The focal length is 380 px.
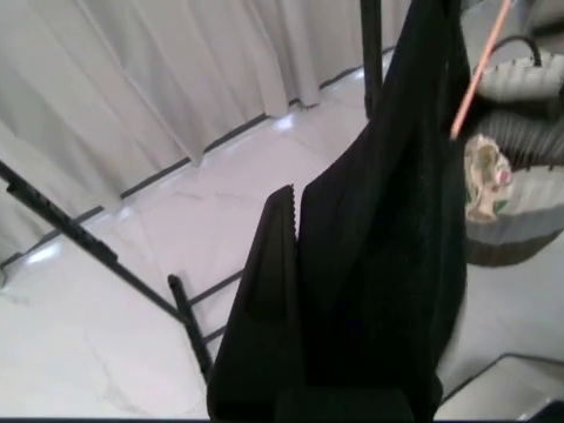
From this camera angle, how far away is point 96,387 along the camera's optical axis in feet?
3.79

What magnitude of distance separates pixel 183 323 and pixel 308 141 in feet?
2.78

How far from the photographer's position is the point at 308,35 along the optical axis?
1386 millimetres

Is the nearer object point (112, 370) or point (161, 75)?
point (112, 370)

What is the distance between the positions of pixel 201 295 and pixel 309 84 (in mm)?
921

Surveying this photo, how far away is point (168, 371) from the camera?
1.14 metres

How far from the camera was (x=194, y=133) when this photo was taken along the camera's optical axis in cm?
154.6

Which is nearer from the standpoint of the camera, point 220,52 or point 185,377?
point 185,377

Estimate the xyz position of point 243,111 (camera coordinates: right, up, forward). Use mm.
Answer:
(-162, 421, 1604)

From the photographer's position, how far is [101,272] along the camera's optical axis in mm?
1394

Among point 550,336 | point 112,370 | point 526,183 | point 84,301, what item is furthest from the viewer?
point 84,301

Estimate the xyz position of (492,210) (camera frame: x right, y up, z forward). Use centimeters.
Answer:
(42.4, 0.1, 78.5)

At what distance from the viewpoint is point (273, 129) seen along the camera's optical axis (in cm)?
162.6

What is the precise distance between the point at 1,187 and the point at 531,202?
1593 mm

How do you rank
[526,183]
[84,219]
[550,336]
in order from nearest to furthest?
[526,183] → [550,336] → [84,219]

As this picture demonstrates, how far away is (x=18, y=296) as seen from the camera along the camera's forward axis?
1403 millimetres

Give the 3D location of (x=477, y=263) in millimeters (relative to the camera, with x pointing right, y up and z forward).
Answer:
(554, -149, 1104)

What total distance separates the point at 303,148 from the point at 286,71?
1.020 feet

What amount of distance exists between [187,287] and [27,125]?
730 mm

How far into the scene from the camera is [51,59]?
110.7 centimetres

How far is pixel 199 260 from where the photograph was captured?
1340mm

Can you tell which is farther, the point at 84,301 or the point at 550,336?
the point at 84,301

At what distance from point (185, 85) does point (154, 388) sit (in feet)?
3.44
